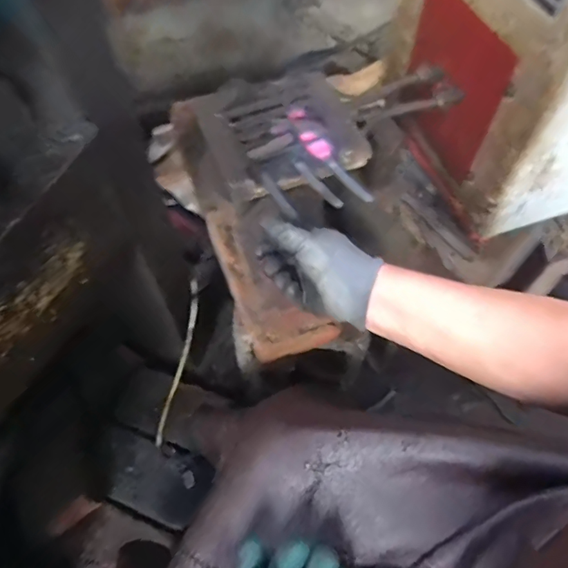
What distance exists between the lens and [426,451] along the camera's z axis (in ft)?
1.298

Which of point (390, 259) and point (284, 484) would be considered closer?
point (284, 484)

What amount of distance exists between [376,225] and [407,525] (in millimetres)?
462

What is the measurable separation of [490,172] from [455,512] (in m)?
0.397

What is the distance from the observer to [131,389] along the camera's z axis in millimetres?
914

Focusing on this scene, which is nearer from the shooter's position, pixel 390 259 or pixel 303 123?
pixel 303 123

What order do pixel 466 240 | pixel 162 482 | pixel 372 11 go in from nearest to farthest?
pixel 466 240 < pixel 162 482 < pixel 372 11

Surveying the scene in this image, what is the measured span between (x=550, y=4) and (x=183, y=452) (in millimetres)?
845

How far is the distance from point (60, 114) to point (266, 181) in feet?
0.743

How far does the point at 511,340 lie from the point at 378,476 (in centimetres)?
15.9

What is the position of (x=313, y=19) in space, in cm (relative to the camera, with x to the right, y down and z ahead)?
(7.6, -66.7, 117.3)

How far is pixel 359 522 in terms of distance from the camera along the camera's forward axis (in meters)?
0.397

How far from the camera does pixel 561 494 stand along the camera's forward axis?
35.6 cm

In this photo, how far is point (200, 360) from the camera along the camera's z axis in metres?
0.960

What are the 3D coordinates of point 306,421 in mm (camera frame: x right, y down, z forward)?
(24, 150, 508)

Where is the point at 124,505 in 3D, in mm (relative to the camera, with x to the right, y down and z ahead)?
(-276, 385, 806)

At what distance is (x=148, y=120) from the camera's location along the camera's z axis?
49.07 inches

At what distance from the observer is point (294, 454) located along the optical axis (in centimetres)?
41.6

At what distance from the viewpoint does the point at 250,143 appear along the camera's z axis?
0.562 meters

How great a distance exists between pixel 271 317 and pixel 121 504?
1.629 feet

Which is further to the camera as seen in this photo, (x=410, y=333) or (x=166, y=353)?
(x=166, y=353)

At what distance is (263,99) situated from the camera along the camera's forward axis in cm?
58.5

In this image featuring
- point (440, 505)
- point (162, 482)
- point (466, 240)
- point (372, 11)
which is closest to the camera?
point (440, 505)
